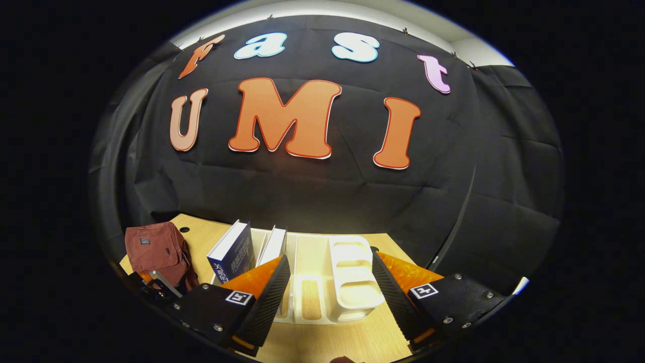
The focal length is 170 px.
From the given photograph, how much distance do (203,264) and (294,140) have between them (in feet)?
1.825

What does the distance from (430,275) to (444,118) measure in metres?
0.688

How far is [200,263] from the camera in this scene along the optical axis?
0.359m

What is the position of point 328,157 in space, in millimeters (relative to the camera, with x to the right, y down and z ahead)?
(16, -102, 496)

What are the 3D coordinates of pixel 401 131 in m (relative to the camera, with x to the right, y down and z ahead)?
(0.265, -0.209, 0.478)

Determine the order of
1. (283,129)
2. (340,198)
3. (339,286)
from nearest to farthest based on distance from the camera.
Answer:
(339,286)
(283,129)
(340,198)

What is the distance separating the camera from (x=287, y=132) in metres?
0.461

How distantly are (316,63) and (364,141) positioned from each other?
0.351 metres

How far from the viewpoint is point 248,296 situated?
0.207ft

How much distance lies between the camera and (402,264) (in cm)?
10.5

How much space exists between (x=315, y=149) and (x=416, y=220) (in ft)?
1.824

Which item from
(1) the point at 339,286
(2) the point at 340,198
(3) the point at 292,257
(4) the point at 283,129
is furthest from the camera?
(2) the point at 340,198

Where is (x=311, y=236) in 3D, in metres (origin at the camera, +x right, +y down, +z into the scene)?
(-0.029, 0.135, 0.369)

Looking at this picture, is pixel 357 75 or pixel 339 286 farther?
pixel 357 75

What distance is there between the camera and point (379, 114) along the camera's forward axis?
1.507 feet

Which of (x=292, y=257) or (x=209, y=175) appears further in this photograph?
(x=209, y=175)

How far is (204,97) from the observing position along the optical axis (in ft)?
1.278

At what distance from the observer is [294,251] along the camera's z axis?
37.7 centimetres

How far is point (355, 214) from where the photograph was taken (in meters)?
0.609

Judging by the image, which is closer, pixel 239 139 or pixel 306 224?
pixel 239 139

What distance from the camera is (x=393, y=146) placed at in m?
0.494

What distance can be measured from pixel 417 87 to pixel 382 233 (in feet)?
2.426
